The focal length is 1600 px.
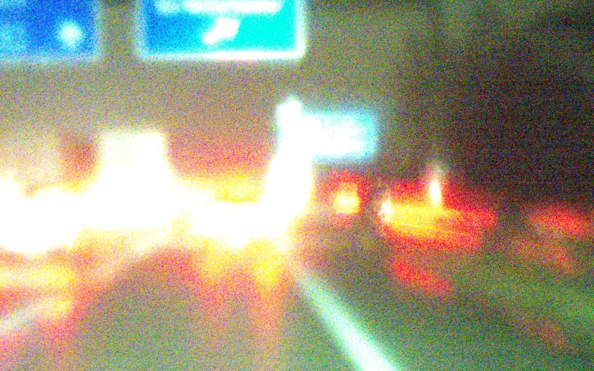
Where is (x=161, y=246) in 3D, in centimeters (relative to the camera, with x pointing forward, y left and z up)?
(4617, 392, -176)

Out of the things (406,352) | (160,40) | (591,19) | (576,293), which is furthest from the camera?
(160,40)

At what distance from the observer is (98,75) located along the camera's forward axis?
45.9 metres

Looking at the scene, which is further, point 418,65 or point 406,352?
point 418,65

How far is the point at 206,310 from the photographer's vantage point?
46.2 m

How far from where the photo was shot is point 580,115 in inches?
1645

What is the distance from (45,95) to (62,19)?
2219mm

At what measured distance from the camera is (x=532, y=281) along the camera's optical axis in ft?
77.5

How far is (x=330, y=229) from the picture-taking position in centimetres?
4630

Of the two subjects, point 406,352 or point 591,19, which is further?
point 591,19

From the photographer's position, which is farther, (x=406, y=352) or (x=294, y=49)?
(x=294, y=49)

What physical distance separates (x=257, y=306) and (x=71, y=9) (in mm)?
9998

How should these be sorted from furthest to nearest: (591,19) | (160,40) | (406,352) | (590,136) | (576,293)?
(160,40)
(590,136)
(591,19)
(576,293)
(406,352)

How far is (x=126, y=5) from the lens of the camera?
45923 millimetres

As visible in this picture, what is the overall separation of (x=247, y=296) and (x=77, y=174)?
237 inches

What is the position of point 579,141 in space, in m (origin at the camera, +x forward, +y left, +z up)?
(41.90, -7.34, 1.13)

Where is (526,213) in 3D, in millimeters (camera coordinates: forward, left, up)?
(27751, -3950, -476)

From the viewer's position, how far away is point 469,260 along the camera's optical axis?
1190 inches

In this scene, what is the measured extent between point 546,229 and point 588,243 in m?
5.43

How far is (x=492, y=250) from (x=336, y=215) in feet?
54.5

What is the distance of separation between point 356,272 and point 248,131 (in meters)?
5.10

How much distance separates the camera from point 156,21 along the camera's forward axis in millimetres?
45955

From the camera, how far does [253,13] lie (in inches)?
1814
